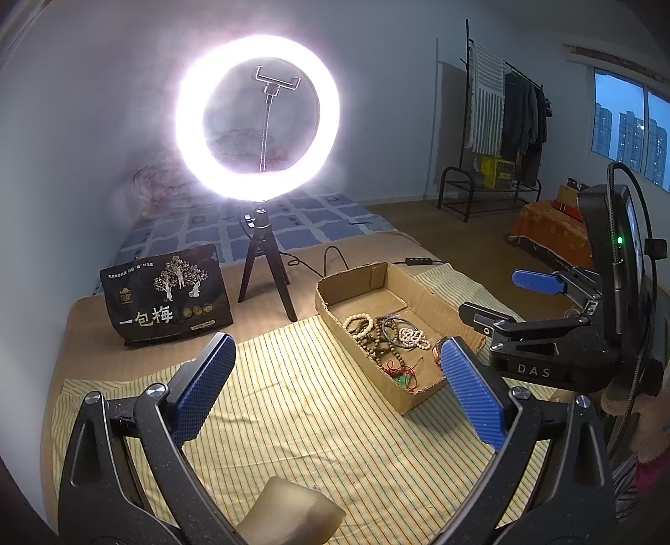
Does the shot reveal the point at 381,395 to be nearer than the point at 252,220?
Yes

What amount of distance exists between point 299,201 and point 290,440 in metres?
0.973

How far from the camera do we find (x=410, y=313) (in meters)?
0.464

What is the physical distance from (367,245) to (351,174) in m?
1.283

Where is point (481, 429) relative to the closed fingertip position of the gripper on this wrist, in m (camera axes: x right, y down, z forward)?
(0.049, 0.021, -0.067)

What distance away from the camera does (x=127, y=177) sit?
83.3 cm

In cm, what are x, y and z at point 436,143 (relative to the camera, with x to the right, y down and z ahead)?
(88.1, -106.3, 195.7)

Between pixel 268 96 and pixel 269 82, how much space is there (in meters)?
0.023

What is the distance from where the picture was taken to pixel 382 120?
1697 mm

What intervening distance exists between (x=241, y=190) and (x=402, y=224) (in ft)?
4.961

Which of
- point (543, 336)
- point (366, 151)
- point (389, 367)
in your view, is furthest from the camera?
point (366, 151)

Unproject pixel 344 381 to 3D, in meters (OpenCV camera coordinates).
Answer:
(0.013, 0.166, 0.343)

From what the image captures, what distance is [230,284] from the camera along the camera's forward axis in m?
0.545

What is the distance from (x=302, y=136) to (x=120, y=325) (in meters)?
0.452

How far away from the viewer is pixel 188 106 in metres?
0.241

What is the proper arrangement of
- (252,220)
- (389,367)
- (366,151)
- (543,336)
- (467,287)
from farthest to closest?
(366,151) → (467,287) → (252,220) → (389,367) → (543,336)

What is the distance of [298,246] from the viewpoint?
0.726 metres

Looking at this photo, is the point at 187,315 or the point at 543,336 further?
the point at 187,315

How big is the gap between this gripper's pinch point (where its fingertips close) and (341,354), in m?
0.276

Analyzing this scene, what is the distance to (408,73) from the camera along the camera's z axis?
1.540 meters

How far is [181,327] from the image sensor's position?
1.255ft

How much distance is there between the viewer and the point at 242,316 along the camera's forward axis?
0.457 m

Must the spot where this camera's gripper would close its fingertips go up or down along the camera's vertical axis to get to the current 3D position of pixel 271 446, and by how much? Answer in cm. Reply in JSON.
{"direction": "down", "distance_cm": 18.7}

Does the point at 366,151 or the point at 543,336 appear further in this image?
the point at 366,151

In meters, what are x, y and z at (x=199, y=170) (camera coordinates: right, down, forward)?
(-0.183, -0.127, 0.296)

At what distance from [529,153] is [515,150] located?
0.146 m

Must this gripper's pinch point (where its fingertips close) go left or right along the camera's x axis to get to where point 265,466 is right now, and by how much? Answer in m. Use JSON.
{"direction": "left", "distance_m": 0.082}
